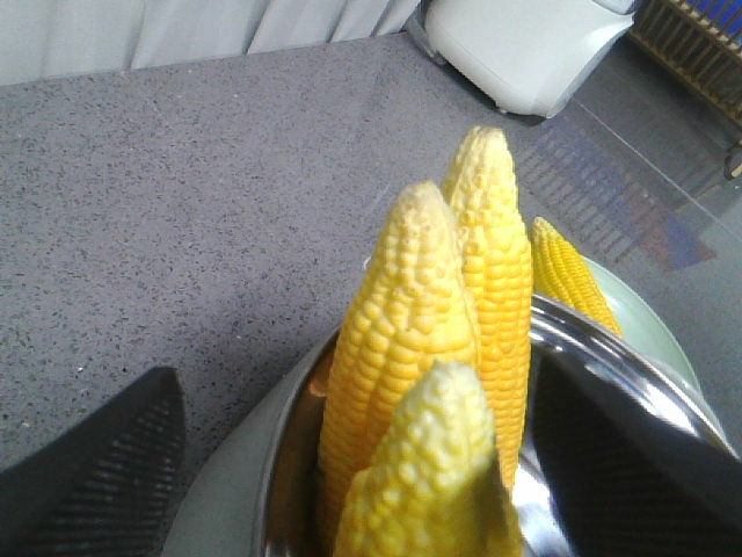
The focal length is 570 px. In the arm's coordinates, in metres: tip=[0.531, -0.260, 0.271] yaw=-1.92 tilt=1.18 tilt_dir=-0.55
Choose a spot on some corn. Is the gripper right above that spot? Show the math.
Corn: pixel (480, 190)
Going straight down, the gripper lands at: (273, 483)
Gap right in the image ≈ 0.036 m
Gap up in the image ≈ 0.073 m
Image right, in the arm's axes = (cos(yaw), sin(yaw)) = (cos(-1.92), sin(-1.92)) = (-0.342, -0.940)
Image up, in the arm's axes = (-sin(yaw), cos(yaw)) = (0.940, -0.342)
Move = gap right × image right + gap up × image up = 0.036 × (-0.342, -0.940) + 0.073 × (0.940, -0.342) = (0.056, -0.059) m
Goal = tip + move = (0.531, -0.260) + (0.056, -0.059) = (0.587, -0.319) m
Distance to move = √(0.056² + (-0.059)²) = 0.081 m
Lined up (within 0.02 m)? 0.081 ≥ 0.02, so no
